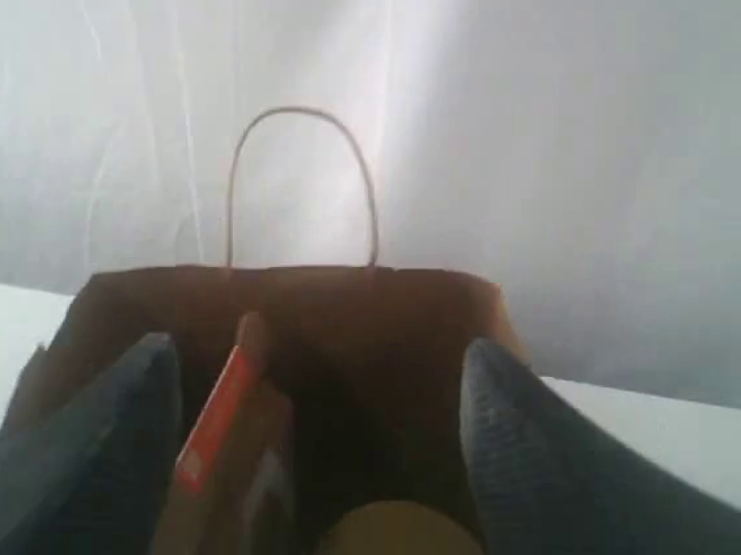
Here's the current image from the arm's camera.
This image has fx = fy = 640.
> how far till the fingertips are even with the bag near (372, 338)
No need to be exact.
About 0.21 metres
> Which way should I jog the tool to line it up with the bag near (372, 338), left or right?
Right
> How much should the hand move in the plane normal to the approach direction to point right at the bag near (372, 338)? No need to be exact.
Right by 0.03 metres, down by 0.12 metres
